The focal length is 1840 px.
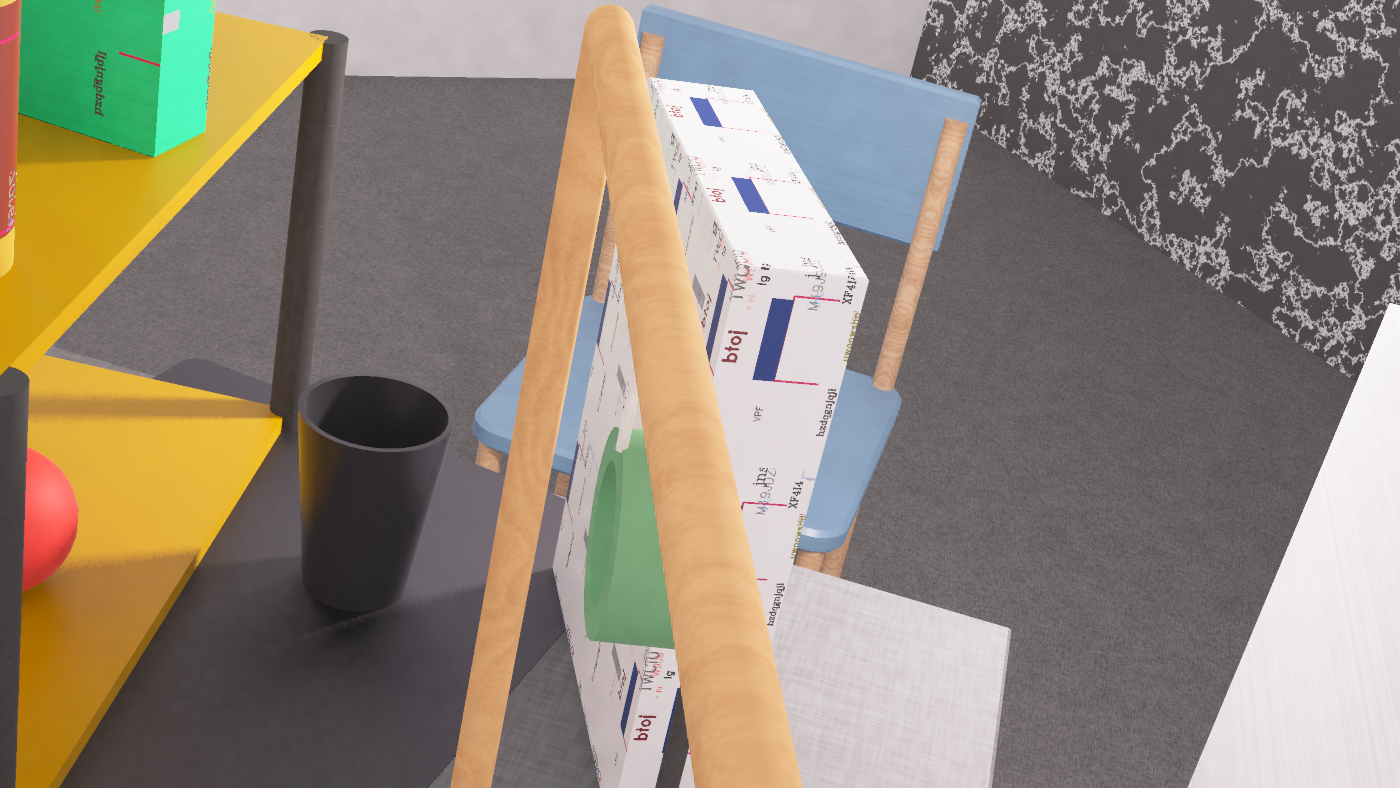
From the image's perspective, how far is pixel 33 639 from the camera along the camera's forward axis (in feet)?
2.643

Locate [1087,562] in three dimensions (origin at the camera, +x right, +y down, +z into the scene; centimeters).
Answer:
(62.6, 27.2, 296.5)

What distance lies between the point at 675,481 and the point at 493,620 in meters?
0.321

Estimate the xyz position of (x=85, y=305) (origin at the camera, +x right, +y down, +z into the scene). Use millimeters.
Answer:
(-216, -31, 645)

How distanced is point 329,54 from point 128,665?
31.5 cm

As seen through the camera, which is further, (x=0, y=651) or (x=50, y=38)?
(x=50, y=38)

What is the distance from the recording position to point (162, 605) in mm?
845

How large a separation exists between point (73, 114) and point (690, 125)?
254 millimetres

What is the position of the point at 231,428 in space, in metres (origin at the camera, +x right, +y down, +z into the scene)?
(-0.253, 0.019, 0.990)

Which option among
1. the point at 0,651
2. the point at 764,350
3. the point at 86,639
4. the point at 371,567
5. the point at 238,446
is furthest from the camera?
the point at 238,446

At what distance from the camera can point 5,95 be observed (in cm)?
60.5

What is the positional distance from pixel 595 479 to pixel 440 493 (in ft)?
0.509

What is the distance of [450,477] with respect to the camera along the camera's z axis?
39.72 inches

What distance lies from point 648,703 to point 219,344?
2.402m

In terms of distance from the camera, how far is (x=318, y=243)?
0.966 metres

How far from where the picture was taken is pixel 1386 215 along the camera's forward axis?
374.9cm

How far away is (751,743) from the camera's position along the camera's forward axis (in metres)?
0.238

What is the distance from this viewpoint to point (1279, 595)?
0.936 m

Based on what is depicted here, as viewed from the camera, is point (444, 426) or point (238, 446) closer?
point (444, 426)

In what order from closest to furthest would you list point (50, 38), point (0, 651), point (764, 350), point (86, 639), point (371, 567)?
1. point (0, 651)
2. point (764, 350)
3. point (50, 38)
4. point (86, 639)
5. point (371, 567)

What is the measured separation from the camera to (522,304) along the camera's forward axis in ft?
11.081

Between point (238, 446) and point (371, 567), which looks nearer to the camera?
point (371, 567)

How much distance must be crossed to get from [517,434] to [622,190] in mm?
186
